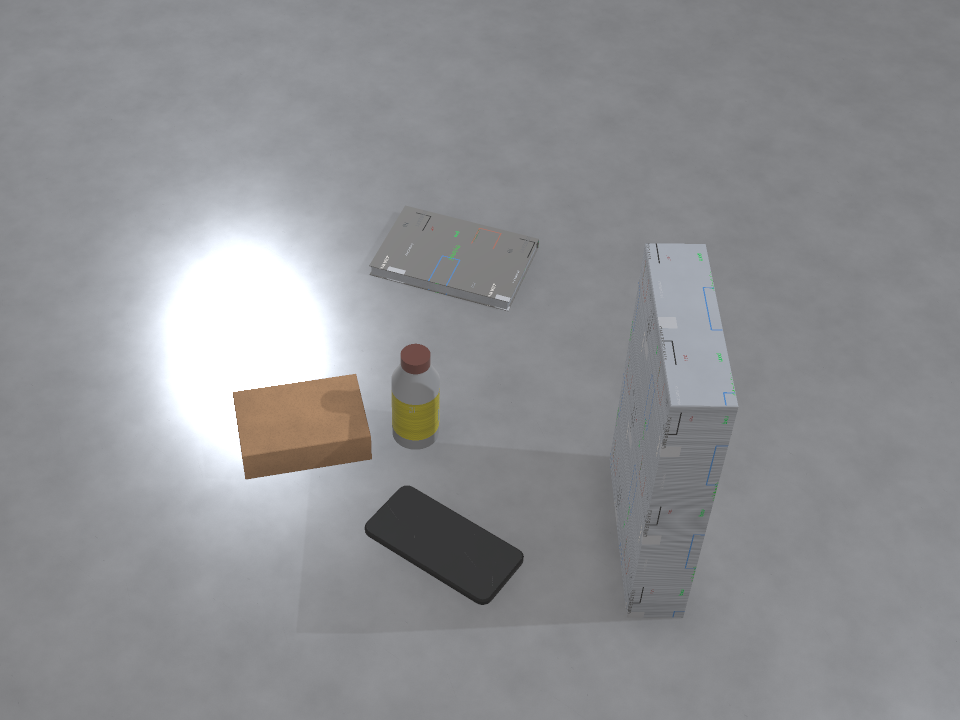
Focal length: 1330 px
Input: how far apart the phone seen at column 444, row 544 and the bottle seen at column 415, row 399
(Unit: cm) Reply in plain English.
Output: Around 15cm, point to point.
Input: Find the depth of the spot at column 401, row 492. (Unit: cm) Reply in plain English.
Output: Looks like 135cm.
Input: How far does the camera sit from the phone seen at column 444, row 544, in cm? Reply in plain English.
Output: Approximately 130cm.
Input: which one closer to camera, the box seen at column 670, row 428 or the bottle seen at column 415, row 399? Reply in plain English.
Output: the box
Input: I'd like to know the distance between the box seen at column 670, row 428 and the spot at column 455, row 532. (Unit: cm) Reply in plain English.
Output: Close to 33cm.
Input: What's the distance to the spot at column 383, row 615 from the camera position, in cm? Reply in plain English.
Output: 125cm, roughly.
Input: Between the book seen at column 455, row 257 and the spot at column 455, row 532, which is nearer the lens? Reply in plain English.
Output: That's the spot at column 455, row 532.
